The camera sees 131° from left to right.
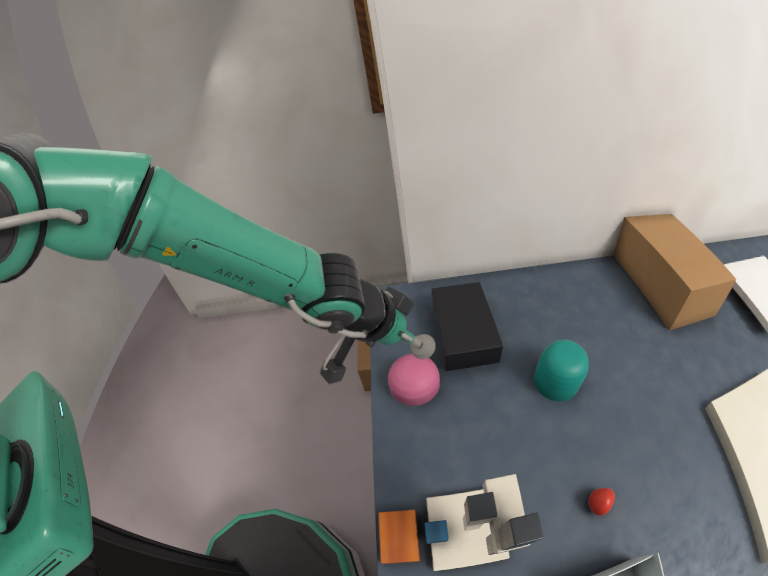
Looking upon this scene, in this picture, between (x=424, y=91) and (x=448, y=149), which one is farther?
(x=448, y=149)

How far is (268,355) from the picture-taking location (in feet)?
5.843

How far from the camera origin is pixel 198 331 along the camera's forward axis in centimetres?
200.4

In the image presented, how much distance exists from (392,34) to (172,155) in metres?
1.428

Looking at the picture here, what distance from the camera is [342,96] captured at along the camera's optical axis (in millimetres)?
1307

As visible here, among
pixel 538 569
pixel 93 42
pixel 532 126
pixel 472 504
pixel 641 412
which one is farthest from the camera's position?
pixel 93 42

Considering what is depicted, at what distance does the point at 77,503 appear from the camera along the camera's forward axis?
20.8 cm

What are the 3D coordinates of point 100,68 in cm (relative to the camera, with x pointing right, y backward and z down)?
(-142.7, -100.1, -110.5)

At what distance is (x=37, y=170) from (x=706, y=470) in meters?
0.986

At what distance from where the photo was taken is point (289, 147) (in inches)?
57.07

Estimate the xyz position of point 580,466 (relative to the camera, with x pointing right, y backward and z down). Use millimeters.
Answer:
(355, -477, 322)

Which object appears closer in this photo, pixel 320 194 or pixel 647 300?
pixel 647 300

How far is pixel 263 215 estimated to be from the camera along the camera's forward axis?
168.2 cm

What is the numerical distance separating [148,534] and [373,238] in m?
1.952

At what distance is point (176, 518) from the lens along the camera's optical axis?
1083 mm

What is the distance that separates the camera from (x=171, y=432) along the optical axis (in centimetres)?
144.0

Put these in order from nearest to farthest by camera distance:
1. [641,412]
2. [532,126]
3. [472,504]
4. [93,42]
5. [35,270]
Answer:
[472,504] → [641,412] → [532,126] → [93,42] → [35,270]

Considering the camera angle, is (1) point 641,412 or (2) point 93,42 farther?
(2) point 93,42

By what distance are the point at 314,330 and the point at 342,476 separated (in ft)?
2.850

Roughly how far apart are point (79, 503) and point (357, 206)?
1627mm

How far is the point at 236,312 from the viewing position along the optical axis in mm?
2077

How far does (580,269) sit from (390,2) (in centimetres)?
82.4

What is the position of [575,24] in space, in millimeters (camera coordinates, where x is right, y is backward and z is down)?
(398, -466, -547)
